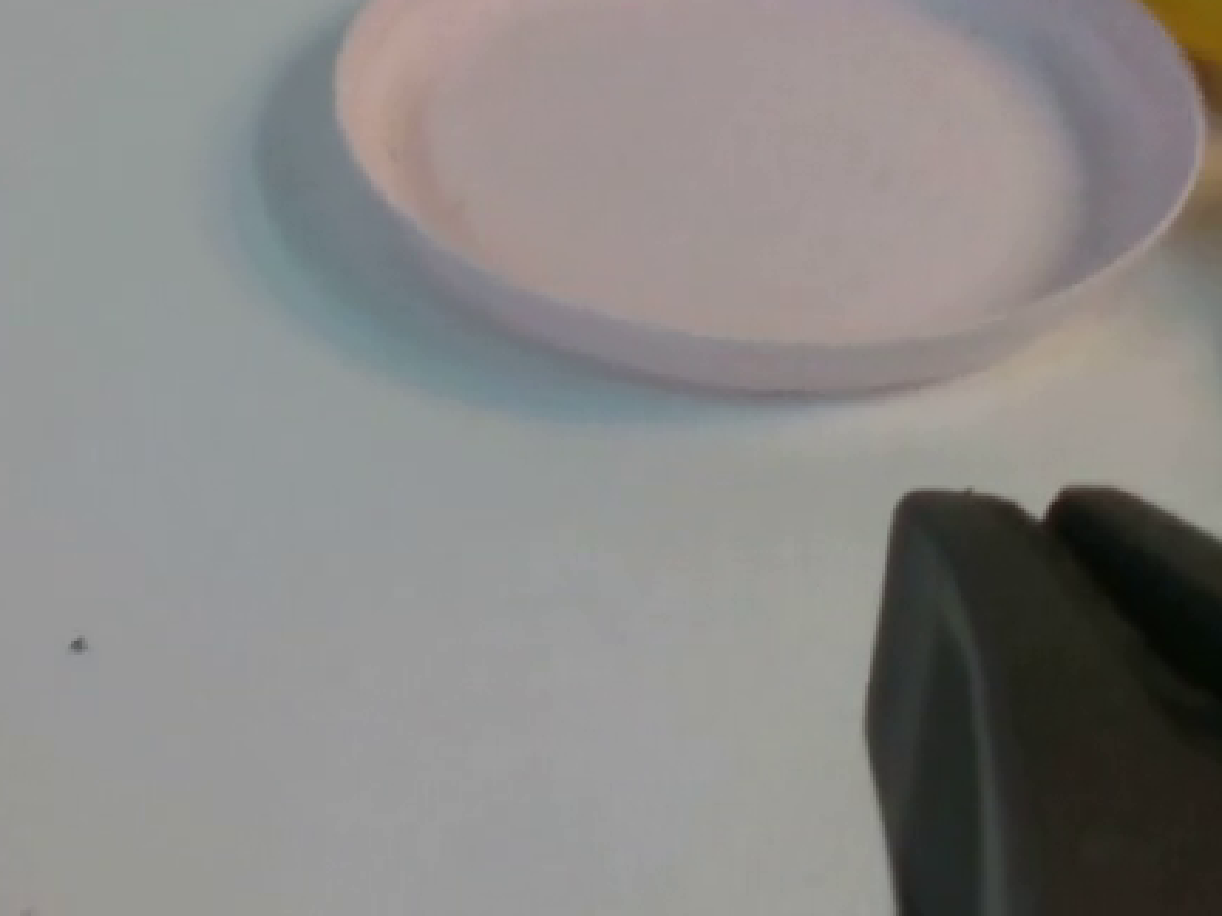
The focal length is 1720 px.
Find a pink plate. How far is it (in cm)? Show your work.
Location: (752, 137)
Edges: (347, 137), (1200, 137)
Apparent size = 1200 - 347 = 853 px
Physical size ~ 18.0 cm
Distance from the camera = focal length * physical size / apparent size = 1720 * 18.0 / 853 = 36.3 cm
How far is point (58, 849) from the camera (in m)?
0.262
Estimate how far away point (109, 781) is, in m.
0.271
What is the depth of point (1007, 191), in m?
0.376
